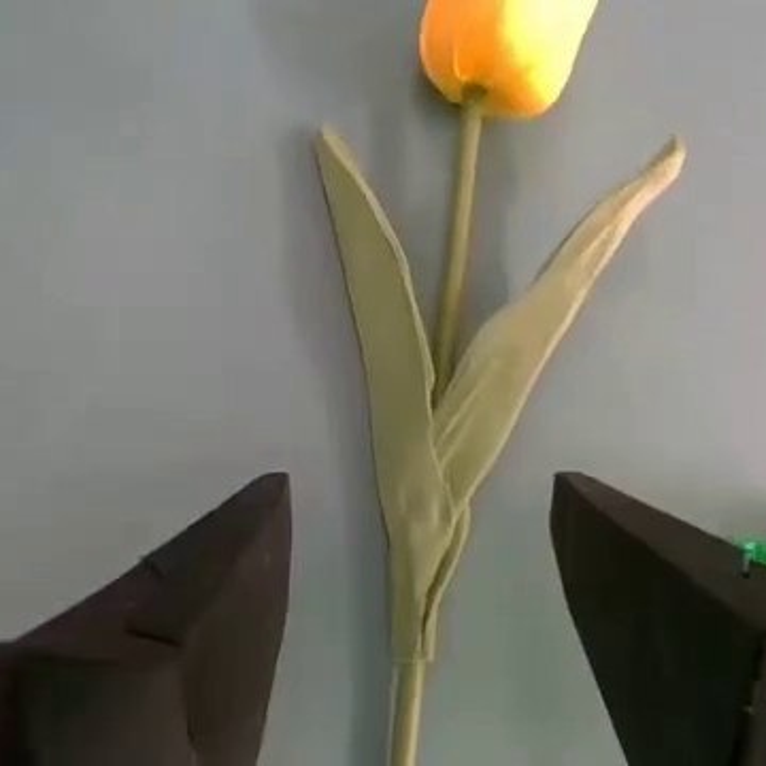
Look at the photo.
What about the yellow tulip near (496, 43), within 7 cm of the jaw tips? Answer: No
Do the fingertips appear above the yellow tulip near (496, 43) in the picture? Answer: No
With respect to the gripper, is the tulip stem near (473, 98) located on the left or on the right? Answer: right
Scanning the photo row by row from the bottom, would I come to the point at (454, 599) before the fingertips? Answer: Yes
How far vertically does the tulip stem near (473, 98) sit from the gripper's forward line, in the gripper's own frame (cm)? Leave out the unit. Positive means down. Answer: -6.1
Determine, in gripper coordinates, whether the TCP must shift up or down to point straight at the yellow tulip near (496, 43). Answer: up
